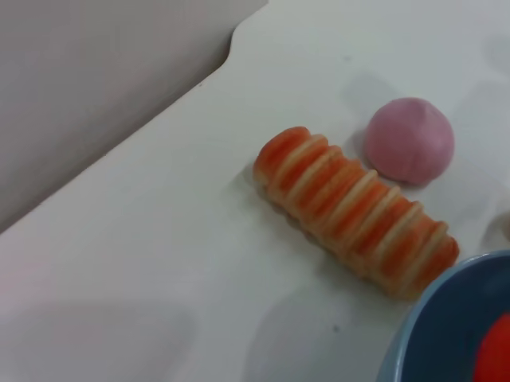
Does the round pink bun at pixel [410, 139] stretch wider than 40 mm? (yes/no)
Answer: yes
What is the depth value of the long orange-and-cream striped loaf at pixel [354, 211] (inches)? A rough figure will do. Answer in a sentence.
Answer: The distance from the camera to the long orange-and-cream striped loaf at pixel [354, 211] is 12 in.
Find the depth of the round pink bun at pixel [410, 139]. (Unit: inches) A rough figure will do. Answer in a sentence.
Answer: The round pink bun at pixel [410, 139] has a depth from the camera of 13 in.
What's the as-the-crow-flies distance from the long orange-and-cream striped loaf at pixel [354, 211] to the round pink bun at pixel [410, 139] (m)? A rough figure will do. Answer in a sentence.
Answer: distance from the long orange-and-cream striped loaf at pixel [354, 211] to the round pink bun at pixel [410, 139] is roughly 0.08 m
